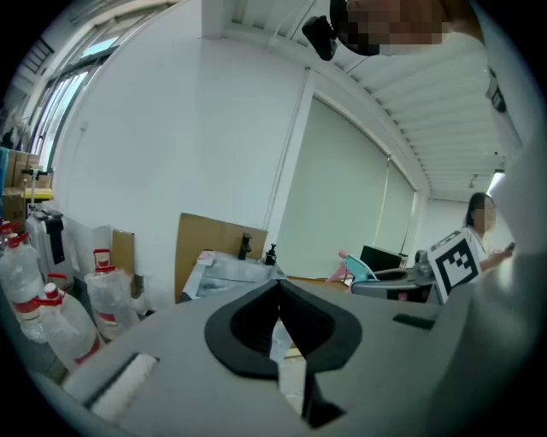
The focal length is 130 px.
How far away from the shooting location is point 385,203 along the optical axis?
183.1 cm

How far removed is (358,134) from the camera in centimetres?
138.9

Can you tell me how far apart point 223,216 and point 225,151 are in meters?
0.436

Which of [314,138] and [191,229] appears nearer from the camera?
[191,229]

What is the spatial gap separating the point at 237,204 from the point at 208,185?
223 millimetres

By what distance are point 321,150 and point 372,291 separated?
1.365 metres

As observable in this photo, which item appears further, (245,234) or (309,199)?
(309,199)

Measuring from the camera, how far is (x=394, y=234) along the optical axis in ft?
7.067

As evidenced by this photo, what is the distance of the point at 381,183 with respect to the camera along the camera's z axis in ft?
5.627

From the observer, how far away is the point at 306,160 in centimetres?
115.1

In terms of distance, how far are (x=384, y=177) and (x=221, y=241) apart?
251.2 cm

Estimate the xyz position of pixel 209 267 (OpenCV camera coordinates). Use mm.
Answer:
(-377, 287, 674)

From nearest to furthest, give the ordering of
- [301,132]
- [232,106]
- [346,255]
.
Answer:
[346,255] < [232,106] < [301,132]

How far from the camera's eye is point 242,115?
76.4cm

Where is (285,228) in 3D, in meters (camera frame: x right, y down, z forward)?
(0.100, 0.094, 1.168)

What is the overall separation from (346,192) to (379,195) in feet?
2.948

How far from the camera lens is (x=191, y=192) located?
2.412 ft

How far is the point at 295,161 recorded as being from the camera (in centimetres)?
93.3

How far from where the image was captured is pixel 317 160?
1.197 meters

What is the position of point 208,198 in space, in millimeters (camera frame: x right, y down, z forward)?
(-434, -128, 778)

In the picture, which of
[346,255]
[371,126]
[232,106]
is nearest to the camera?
[346,255]

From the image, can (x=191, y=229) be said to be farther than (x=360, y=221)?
No

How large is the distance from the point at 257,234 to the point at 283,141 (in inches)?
28.56
